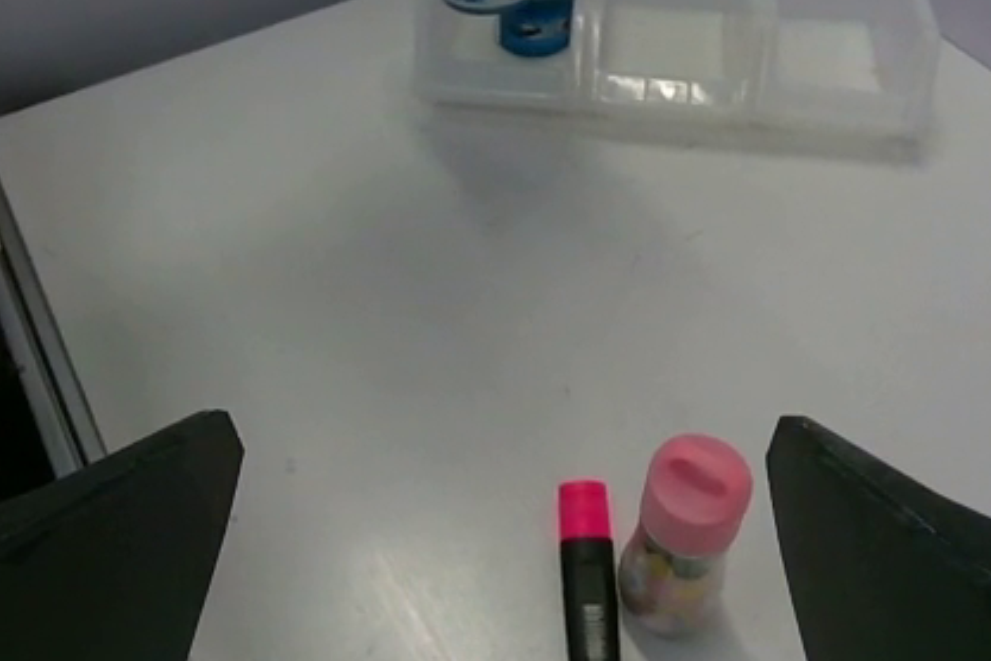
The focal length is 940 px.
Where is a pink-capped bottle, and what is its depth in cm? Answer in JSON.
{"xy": [695, 502], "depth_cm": 36.2}
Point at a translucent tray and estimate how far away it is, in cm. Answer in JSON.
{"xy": [775, 24], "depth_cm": 63.6}
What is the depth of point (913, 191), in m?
0.647
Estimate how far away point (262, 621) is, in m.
0.455
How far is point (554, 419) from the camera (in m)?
0.529
